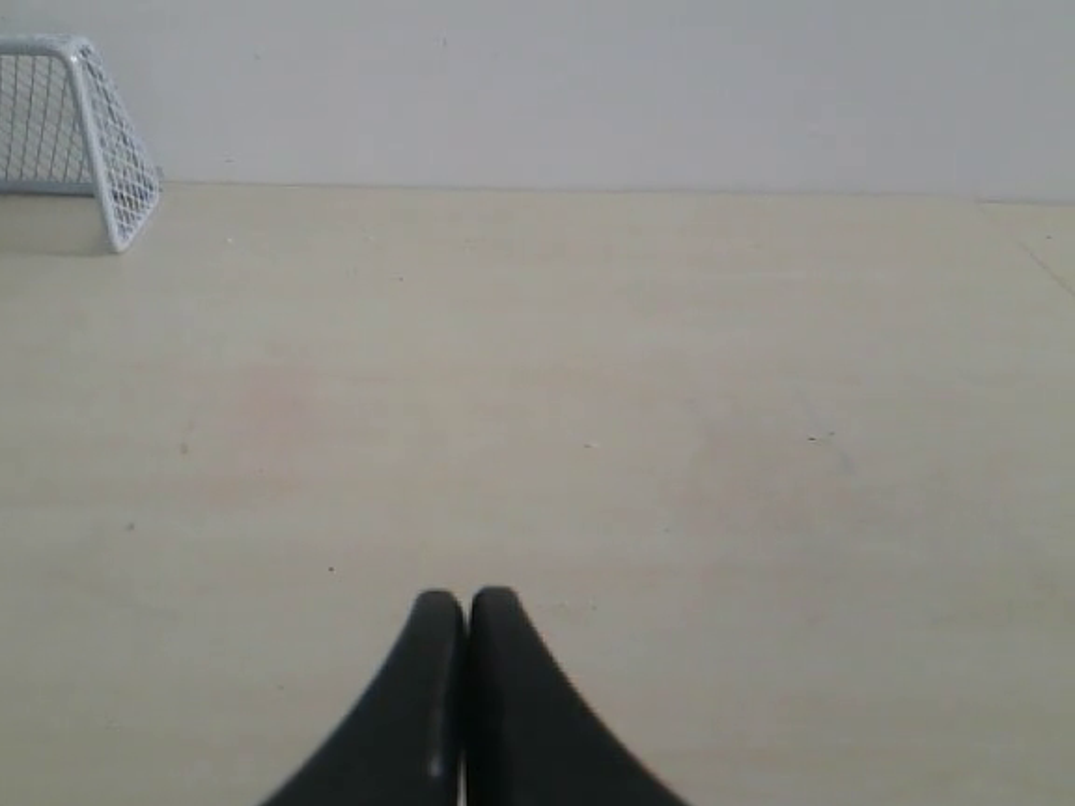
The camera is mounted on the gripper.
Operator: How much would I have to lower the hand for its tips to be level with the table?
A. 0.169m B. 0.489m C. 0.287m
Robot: A. 0.169m
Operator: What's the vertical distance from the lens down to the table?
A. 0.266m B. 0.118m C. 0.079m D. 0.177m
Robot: A. 0.266m
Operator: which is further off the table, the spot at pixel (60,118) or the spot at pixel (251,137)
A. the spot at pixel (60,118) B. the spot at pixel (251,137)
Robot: A. the spot at pixel (60,118)
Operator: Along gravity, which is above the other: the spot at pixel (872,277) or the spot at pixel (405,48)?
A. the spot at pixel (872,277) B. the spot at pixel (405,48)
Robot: B. the spot at pixel (405,48)
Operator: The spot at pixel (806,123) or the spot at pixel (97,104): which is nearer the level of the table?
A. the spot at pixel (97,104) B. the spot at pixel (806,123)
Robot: B. the spot at pixel (806,123)
